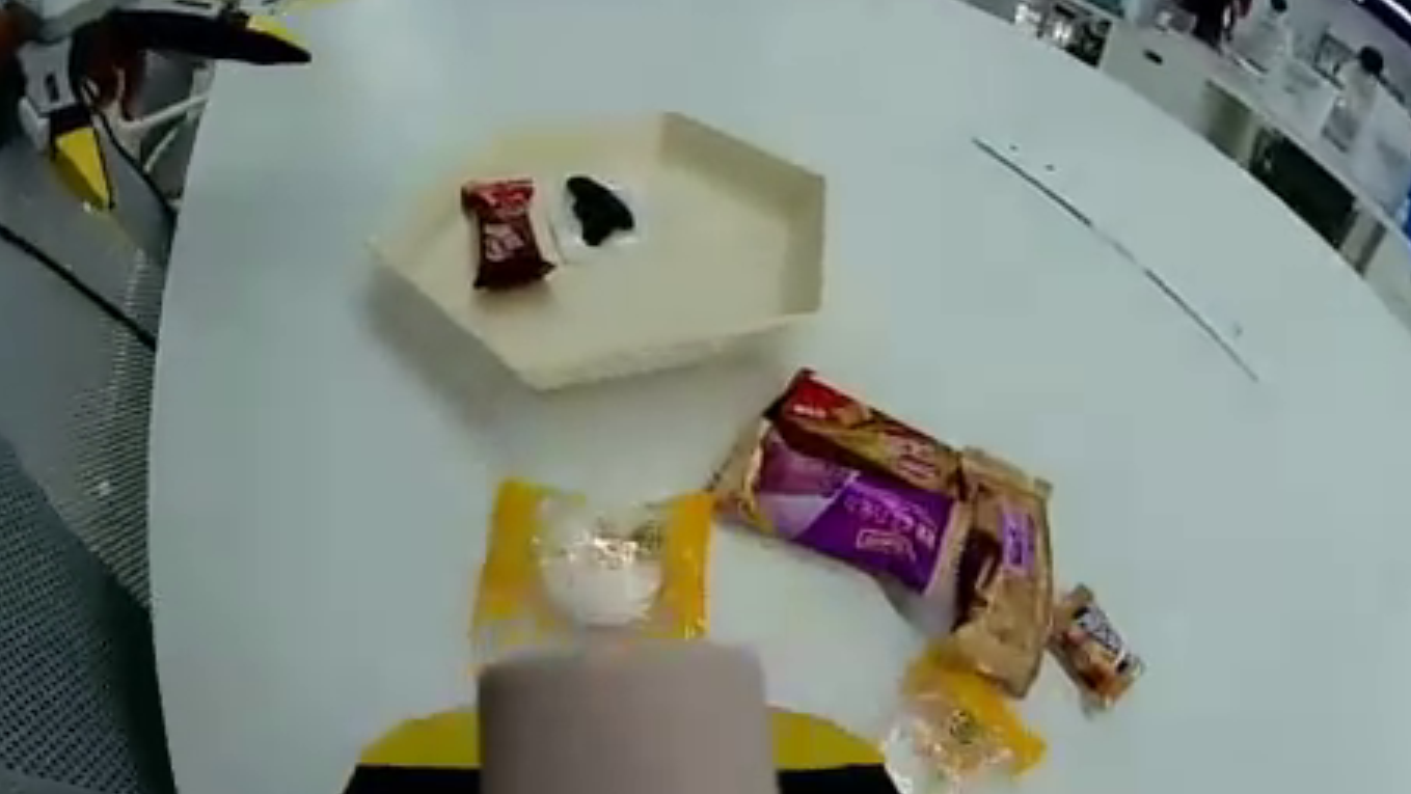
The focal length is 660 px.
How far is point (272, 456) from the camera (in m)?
0.230
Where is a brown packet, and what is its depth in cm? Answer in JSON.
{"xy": [998, 633], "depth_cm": 17.4}
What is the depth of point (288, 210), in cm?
34.9
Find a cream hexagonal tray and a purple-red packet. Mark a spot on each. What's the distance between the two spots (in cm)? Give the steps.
Cream hexagonal tray: pixel (714, 272), depth ≈ 29.7 cm
Purple-red packet: pixel (867, 521), depth ≈ 20.1 cm
Difference across the image ≈ 10.8 cm
Depth difference = 29.7 − 20.1 = 9.6 cm
Straight-line distance = √(difference across the image² + depth difference²) = √(10.8² + 9.6²) = 14.4 cm
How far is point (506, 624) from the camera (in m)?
0.182
